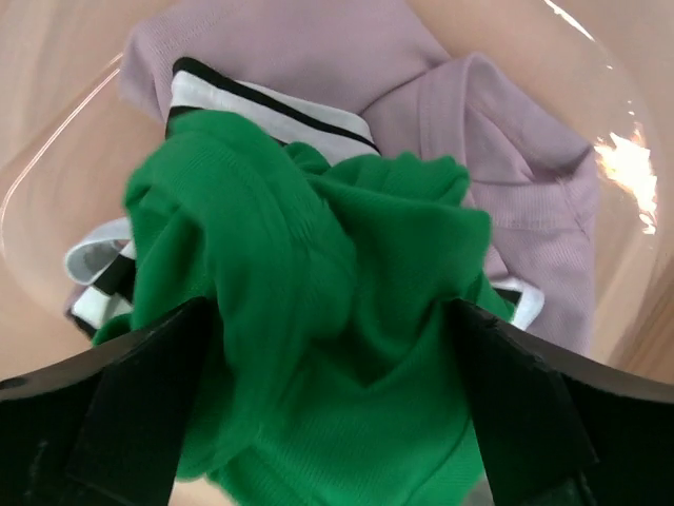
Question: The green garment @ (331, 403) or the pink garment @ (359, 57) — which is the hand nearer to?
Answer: the green garment

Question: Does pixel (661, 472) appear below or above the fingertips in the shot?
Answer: below

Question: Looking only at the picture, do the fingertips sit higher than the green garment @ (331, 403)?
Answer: yes

